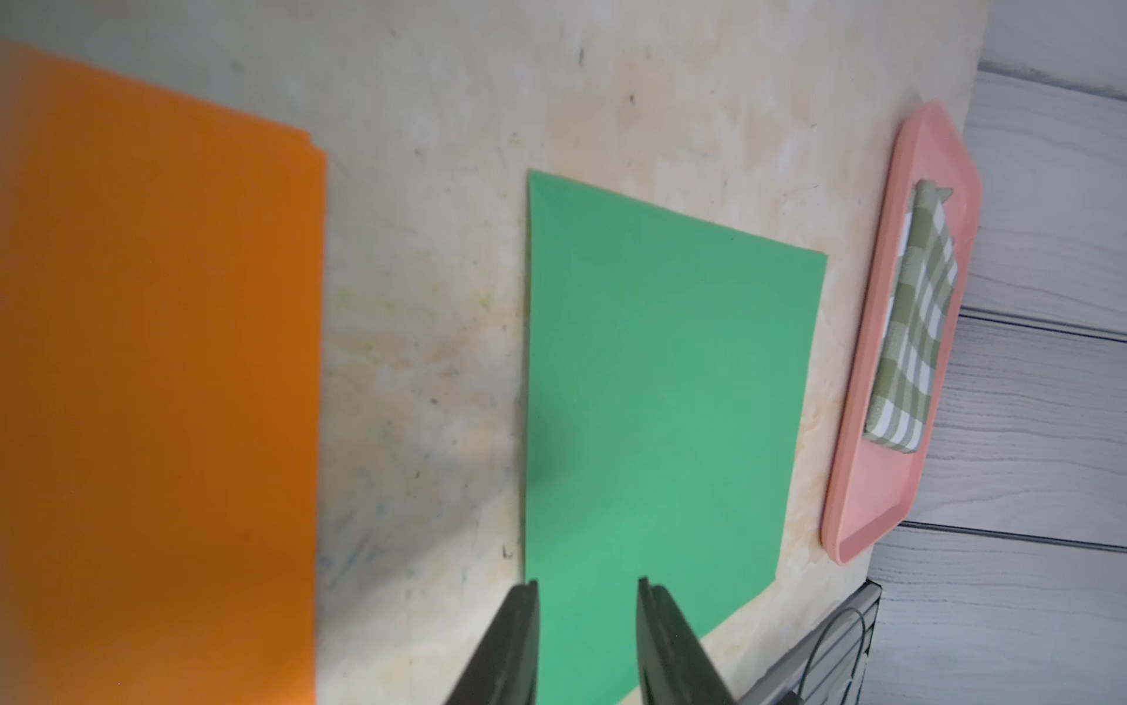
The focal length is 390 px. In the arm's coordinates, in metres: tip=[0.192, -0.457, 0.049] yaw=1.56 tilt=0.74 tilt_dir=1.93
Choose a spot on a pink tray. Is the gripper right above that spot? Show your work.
Pink tray: pixel (879, 489)
Where the gripper would land: (508, 530)
Error right in the image ≈ 0.347 m
Error up in the image ≈ -0.100 m, after correcting for the viewing angle (in raw pixels, the point is above the landing spot)
Image right, in the arm's axes = (cos(yaw), sin(yaw)) = (cos(1.56), sin(1.56)) = (0.011, 1.000)
Image up, in the arm's axes = (-sin(yaw), cos(yaw)) = (-1.000, 0.011)
Move = error right * image right + error up * image up = 0.347 * (0.011, 1.000) + (-0.100) * (-1.000, 0.011) = (0.104, 0.346) m
Goal = tip + move = (0.192, -0.457) + (0.104, 0.346) = (0.296, -0.111) m
Length of the move = sqrt(0.104^2 + 0.346^2) = 0.361 m
Lined up (within 0.02 m)? 0.361 >= 0.02, so no
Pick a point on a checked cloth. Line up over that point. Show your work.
Checked cloth: pixel (914, 324)
Where the gripper would land: (508, 530)
Error right in the image ≈ 0.312 m
Error up in the image ≈ 0.036 m
Image right, in the arm's axes = (cos(yaw), sin(yaw)) = (cos(1.56), sin(1.56)) = (0.011, 1.000)
Image up, in the arm's axes = (-sin(yaw), cos(yaw)) = (-1.000, 0.011)
Move = error right * image right + error up * image up = 0.312 * (0.011, 1.000) + 0.036 * (-1.000, 0.011) = (-0.033, 0.312) m
Goal = tip + move = (0.192, -0.457) + (-0.033, 0.312) = (0.159, -0.145) m
Length of the move = sqrt((-0.033)^2 + 0.312^2) = 0.314 m
Lined up before the move (within 0.02 m)? 0.314 >= 0.02, so no
